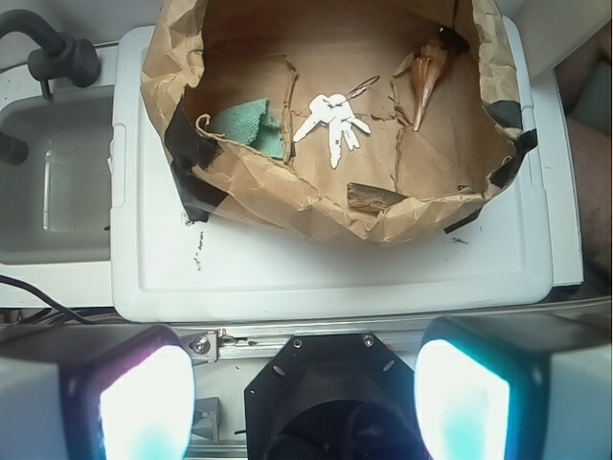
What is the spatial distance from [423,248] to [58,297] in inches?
14.09

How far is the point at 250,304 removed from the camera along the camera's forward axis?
28.6 centimetres

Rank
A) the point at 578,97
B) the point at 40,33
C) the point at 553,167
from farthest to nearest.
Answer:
the point at 578,97 → the point at 553,167 → the point at 40,33

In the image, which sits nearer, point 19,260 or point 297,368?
point 297,368

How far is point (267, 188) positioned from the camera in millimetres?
174

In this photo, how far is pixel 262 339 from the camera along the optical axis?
280 mm

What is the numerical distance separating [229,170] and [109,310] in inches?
8.55

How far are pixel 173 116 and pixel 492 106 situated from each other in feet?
0.627

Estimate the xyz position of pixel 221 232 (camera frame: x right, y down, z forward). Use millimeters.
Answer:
(-65, -2, 294)

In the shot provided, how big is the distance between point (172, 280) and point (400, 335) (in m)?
0.214

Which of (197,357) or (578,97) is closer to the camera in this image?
(197,357)

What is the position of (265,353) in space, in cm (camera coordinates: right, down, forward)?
(-2.3, 10.5, 27.9)

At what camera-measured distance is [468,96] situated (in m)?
0.283

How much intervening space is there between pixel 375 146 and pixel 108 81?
0.283 metres

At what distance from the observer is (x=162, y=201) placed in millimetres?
299

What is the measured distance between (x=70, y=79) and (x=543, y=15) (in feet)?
1.521

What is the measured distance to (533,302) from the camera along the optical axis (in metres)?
0.280

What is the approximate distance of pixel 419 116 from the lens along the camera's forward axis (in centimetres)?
29.0

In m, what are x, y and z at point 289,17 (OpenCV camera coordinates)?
(-0.001, -0.202, 0.285)

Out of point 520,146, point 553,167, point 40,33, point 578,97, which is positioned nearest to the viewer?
point 520,146

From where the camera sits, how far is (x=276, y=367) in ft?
0.861

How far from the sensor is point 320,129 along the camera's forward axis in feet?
0.979

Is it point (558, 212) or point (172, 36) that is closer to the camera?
point (172, 36)
